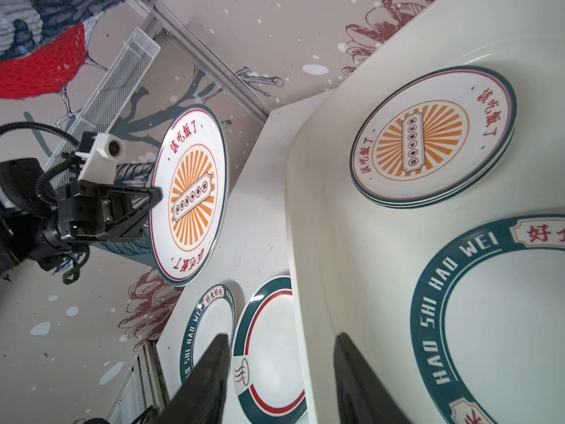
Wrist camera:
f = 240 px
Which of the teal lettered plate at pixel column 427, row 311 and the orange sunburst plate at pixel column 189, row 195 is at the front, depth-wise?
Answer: the teal lettered plate
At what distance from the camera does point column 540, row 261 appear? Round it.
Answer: 19 cm
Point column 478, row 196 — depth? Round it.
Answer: 24 cm
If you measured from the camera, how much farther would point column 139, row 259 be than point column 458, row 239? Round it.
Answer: 42 cm
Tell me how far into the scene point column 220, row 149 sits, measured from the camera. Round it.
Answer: 22 cm
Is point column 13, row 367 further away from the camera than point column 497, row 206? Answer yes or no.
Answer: yes
